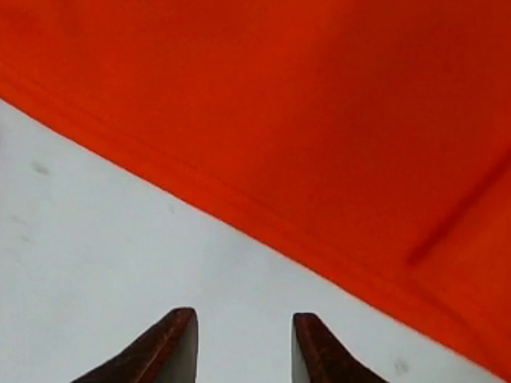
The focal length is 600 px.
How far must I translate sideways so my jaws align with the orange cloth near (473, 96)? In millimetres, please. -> right by 85 mm
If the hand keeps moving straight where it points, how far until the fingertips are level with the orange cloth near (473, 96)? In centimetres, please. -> 11.0 cm
